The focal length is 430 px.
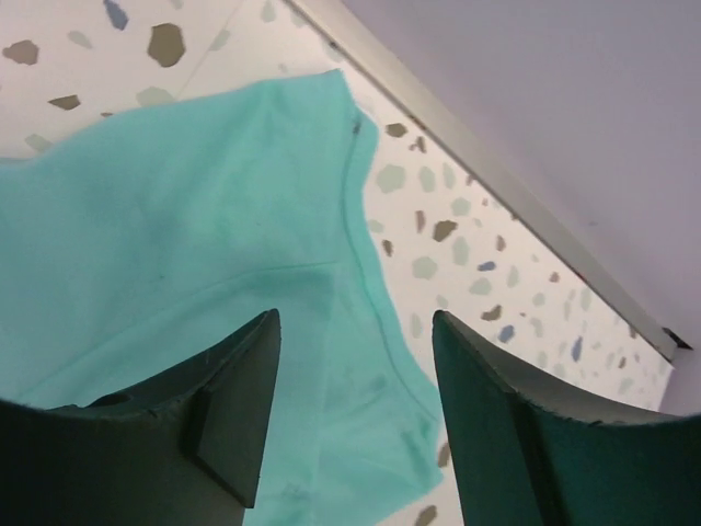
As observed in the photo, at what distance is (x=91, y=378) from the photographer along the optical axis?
0.179 metres

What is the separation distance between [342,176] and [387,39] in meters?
0.082

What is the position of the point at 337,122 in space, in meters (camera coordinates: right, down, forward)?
(-0.011, -0.078, 0.228)

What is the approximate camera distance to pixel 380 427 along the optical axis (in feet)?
0.848

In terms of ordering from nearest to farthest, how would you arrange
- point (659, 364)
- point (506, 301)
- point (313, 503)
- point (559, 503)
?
point (559, 503), point (313, 503), point (506, 301), point (659, 364)

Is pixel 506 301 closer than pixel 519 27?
No

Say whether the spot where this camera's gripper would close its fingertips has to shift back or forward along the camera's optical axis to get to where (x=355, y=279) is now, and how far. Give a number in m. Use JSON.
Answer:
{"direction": "forward", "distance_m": 0.092}

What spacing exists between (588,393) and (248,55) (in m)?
0.199

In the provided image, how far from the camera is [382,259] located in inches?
9.84

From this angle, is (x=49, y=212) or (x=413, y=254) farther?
(x=413, y=254)

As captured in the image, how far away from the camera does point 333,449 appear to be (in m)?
0.243

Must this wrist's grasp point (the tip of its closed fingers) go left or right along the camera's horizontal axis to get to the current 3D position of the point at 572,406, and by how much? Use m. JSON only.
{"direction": "right", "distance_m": 0.035}

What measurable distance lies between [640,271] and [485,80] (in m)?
0.232

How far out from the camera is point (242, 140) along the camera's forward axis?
8.02 inches

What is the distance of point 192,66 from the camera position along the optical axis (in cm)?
19.0

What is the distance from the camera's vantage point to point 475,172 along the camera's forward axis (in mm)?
283

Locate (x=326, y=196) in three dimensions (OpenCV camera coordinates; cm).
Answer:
(-1.7, -3.9, 22.9)

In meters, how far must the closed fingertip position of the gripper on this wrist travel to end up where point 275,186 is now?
0.096

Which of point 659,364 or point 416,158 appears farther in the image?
point 659,364

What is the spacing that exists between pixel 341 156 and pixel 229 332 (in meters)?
0.108

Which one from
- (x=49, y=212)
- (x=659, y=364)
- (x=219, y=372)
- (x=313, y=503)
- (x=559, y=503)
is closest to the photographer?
(x=559, y=503)

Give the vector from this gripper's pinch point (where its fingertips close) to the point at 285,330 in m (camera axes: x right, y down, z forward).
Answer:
(-0.037, 0.013, 0.073)

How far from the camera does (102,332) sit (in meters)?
0.180

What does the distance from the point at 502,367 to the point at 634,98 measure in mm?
183

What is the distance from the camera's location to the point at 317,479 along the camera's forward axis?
0.783 ft

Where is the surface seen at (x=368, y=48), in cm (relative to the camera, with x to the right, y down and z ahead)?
(0.5, -12.2, 23.7)
